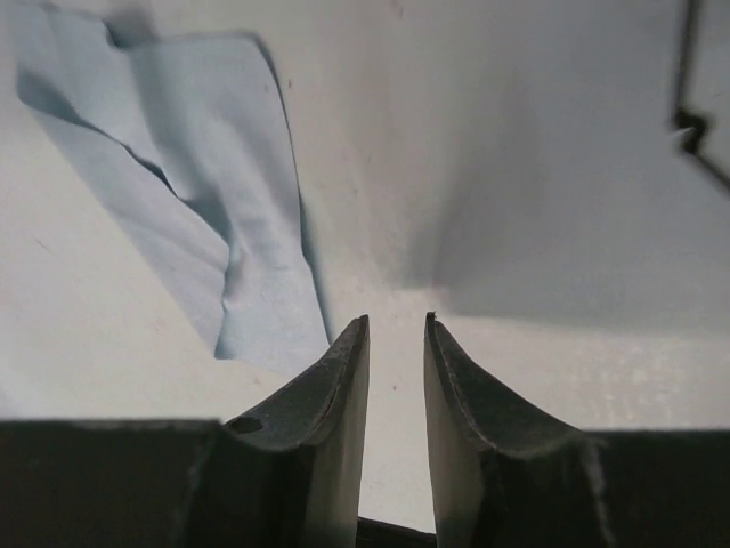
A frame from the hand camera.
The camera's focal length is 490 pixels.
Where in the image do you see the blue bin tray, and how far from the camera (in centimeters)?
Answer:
not in frame
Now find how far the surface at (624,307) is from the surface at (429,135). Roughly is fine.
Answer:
7 cm
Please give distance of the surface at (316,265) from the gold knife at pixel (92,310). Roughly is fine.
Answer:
no gold knife in view
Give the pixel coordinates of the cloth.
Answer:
(187,195)
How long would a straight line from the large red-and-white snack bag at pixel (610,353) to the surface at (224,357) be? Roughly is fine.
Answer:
not visible
